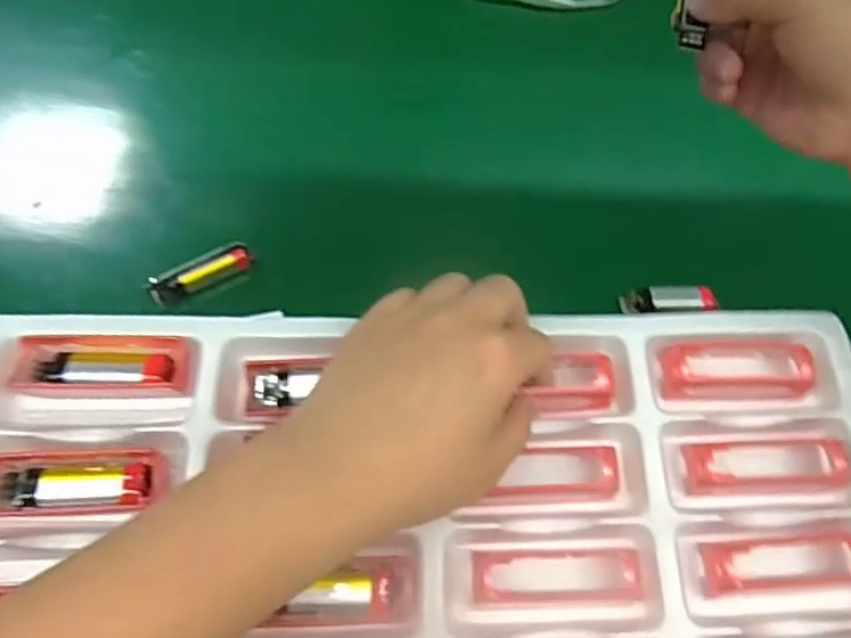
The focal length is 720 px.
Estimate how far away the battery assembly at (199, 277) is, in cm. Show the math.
Opposite edges: (150, 295), (251, 251)
Physical size ≈ 7.5 cm
Size in the image = √((251 - 150)² + (295 - 251)²) = 110 px
Distance from the camera = focal length × physical size / size in the image = 720 × 7.5 / 110 = 49.1 cm
